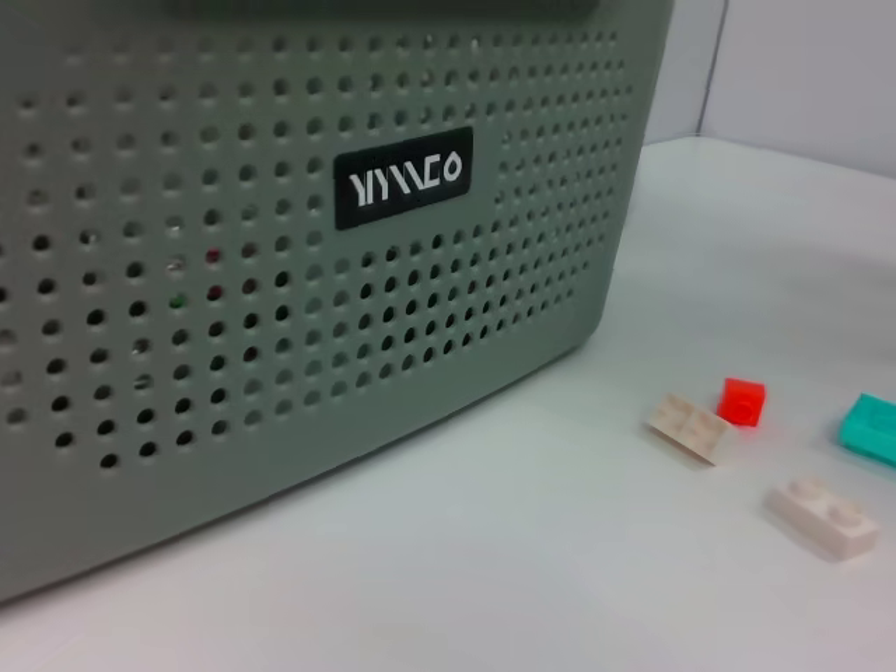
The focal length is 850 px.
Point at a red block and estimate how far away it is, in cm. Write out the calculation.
Pixel: (742, 402)
Edge pixels: (721, 396), (762, 408)
Apparent span = sqrt((762 - 721)^2 + (408 - 396)^2) = 43 px
Real span ≈ 1.7 cm
Depth = focal length * real span / apparent span = 850 * 1.7 / 43 = 33.6 cm
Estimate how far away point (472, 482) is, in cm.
29.8
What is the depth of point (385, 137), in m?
0.245
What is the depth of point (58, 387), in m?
0.204
